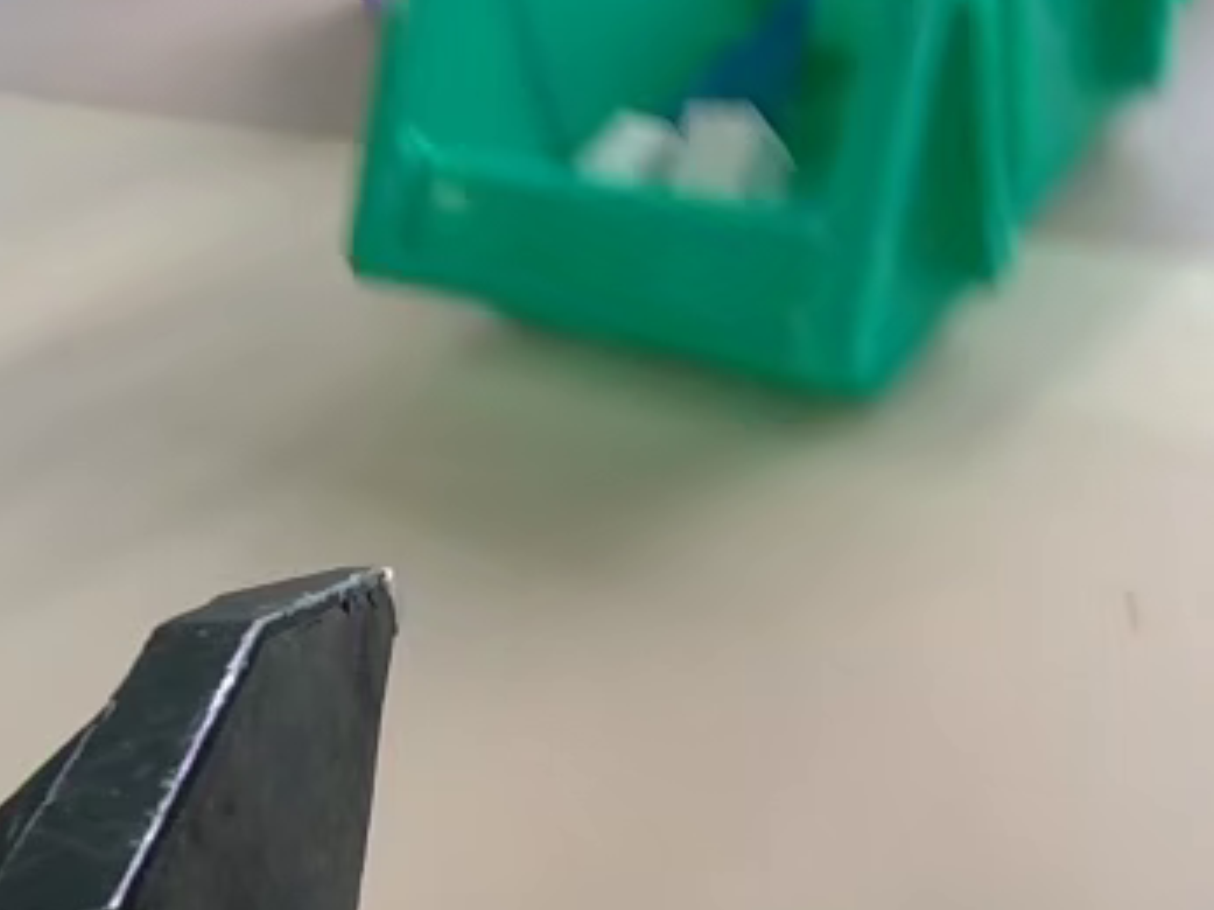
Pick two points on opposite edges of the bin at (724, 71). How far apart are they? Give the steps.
Actual span ≈ 15.9 cm
Endpoints: (379, 71), (1159, 71)
Apparent span = 1159 - 379 = 780 px
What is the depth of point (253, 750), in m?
0.073
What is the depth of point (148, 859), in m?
0.061
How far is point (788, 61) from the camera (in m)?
0.309
